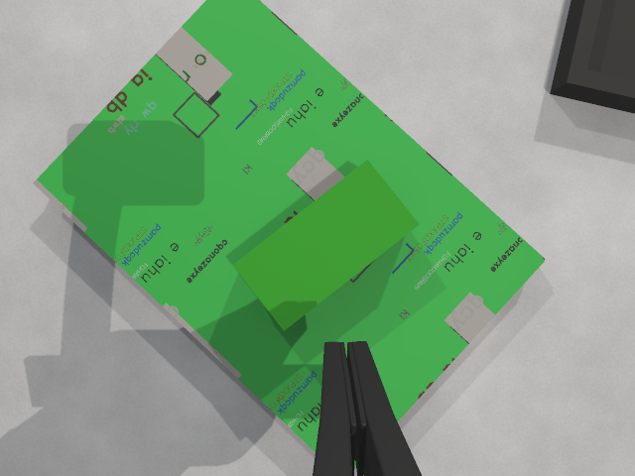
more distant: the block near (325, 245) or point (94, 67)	point (94, 67)
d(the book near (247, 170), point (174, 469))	5.3 inches
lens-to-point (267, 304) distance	5.5 inches
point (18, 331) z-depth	6.6 inches
